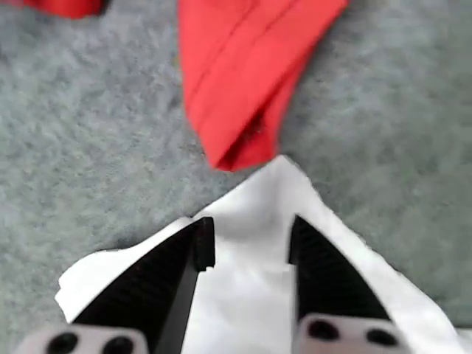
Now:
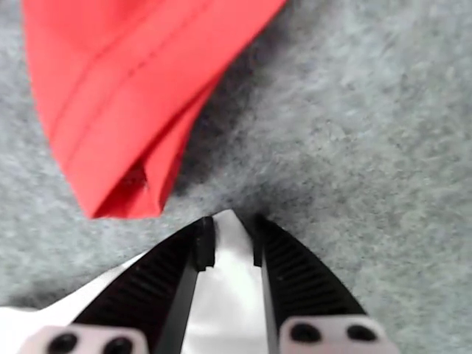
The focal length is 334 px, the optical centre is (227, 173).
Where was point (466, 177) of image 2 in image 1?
out of view
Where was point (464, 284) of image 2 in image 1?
out of view
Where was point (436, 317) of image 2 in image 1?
[462, 240]
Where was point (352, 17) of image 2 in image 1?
out of view
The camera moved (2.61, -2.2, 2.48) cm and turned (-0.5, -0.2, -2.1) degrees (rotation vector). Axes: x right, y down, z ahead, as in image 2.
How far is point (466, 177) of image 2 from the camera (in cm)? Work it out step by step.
Match in image 1: out of view, so can't triangulate
Estimated depth ~ 9.5 cm
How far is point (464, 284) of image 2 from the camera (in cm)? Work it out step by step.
Match in image 1: out of view, so can't triangulate
Estimated depth ~ 11.8 cm
